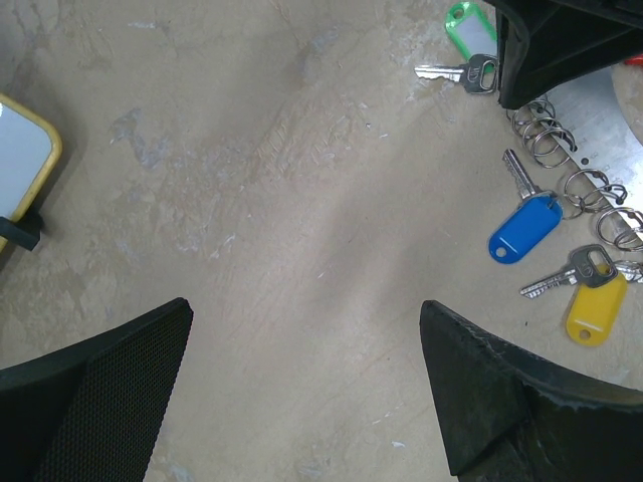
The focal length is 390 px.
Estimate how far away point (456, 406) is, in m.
0.107
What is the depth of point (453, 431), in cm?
11.0
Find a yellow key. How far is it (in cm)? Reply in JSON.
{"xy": [595, 310], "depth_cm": 22.8}
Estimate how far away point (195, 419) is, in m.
0.299
